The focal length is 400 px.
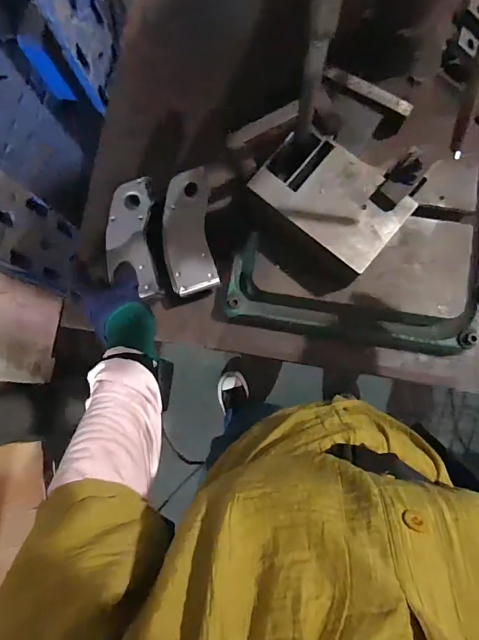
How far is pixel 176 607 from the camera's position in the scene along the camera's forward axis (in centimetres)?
20.3

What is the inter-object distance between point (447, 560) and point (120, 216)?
0.534m

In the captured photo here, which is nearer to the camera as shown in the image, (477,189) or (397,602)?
(397,602)

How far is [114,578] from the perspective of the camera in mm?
244

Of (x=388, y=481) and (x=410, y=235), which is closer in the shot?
(x=388, y=481)

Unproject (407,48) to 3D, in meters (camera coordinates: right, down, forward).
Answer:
(0.231, -0.373, 0.553)

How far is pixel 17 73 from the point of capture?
795mm

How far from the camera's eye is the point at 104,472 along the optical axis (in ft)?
1.214

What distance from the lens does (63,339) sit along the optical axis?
1306 mm

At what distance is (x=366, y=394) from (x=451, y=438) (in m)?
0.292

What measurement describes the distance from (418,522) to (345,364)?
0.418 meters

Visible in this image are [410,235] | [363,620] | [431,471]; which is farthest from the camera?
[410,235]

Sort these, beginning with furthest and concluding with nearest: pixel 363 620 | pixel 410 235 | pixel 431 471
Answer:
pixel 410 235 > pixel 431 471 > pixel 363 620

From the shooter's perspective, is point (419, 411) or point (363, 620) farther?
point (419, 411)

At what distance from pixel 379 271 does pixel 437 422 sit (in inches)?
36.85

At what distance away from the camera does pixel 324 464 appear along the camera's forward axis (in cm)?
29.8

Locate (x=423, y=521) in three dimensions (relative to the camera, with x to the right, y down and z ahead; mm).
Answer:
(104, 113, 227)

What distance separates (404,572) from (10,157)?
0.963 meters

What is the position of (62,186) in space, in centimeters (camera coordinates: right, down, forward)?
(-44.4, -33.5, 100.8)

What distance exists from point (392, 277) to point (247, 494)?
0.421m

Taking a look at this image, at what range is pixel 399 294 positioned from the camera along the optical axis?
22.52 inches

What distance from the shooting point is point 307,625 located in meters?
0.182

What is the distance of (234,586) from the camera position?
0.200 meters
